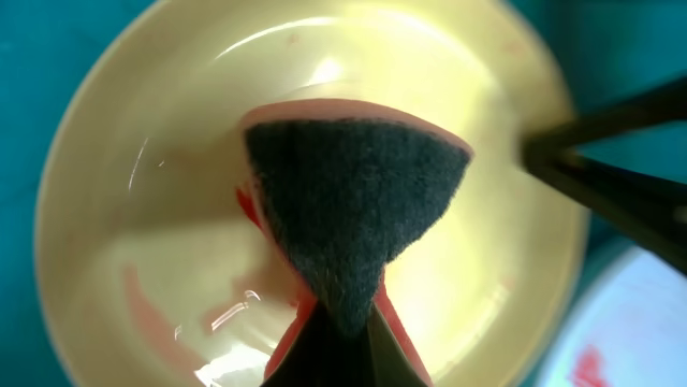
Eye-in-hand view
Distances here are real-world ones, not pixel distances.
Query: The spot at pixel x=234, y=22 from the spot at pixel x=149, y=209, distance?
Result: about 0.069 m
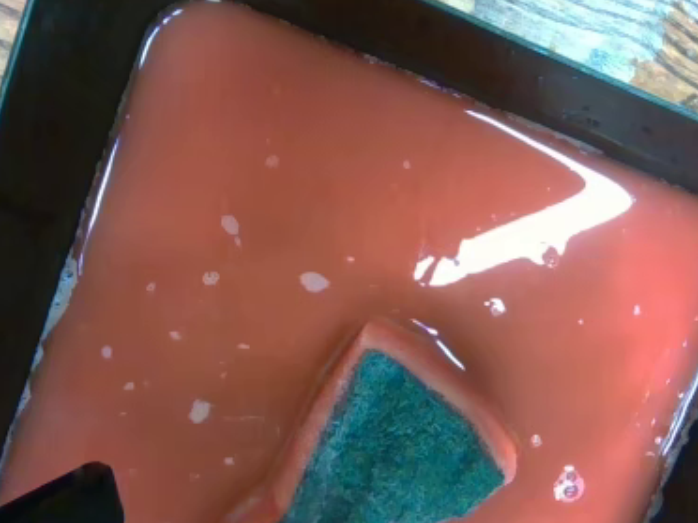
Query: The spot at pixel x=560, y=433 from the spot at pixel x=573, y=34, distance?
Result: about 0.110 m
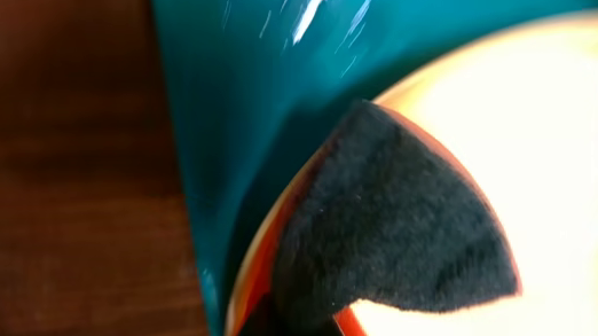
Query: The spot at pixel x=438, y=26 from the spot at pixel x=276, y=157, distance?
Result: about 0.057 m
